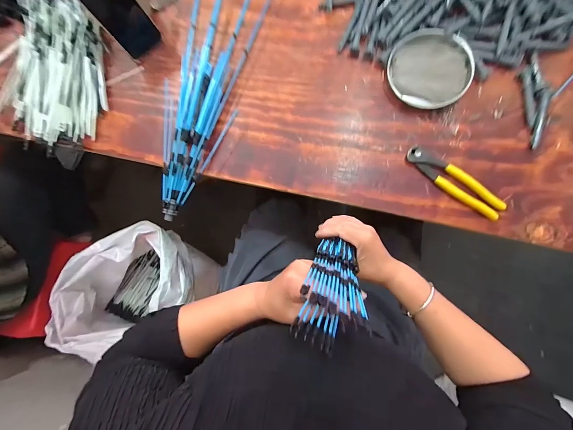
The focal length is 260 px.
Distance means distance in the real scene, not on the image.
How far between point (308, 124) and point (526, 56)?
0.364 m

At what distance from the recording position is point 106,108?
500mm

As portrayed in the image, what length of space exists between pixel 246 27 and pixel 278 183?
0.319 m

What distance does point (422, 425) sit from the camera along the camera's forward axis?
21.2 cm

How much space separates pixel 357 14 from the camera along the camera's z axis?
462mm

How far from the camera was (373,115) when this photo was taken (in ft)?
1.500

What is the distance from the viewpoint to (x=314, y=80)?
1.551 feet

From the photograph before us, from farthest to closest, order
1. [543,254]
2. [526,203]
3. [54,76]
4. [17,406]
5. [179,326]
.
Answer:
1. [543,254]
2. [17,406]
3. [54,76]
4. [526,203]
5. [179,326]

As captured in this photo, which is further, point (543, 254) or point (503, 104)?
point (543, 254)

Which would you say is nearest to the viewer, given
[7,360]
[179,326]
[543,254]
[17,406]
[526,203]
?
[179,326]

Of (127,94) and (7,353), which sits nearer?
(127,94)

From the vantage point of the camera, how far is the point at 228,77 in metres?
0.494

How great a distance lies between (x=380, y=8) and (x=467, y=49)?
0.163 m

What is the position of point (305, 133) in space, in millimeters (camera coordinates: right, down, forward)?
(34, -145, 463)

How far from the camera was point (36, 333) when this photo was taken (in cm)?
74.2

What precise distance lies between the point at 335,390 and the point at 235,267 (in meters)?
0.392

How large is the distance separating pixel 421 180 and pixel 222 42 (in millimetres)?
453

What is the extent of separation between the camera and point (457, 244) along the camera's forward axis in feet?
3.442

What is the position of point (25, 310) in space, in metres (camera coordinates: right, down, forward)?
(-0.723, 0.264, 0.723)

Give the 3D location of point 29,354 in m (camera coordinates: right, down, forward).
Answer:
(-1.024, 0.556, 1.038)

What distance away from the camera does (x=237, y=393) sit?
23.0 cm

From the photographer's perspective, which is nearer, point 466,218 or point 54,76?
point 466,218

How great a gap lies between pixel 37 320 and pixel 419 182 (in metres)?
1.045
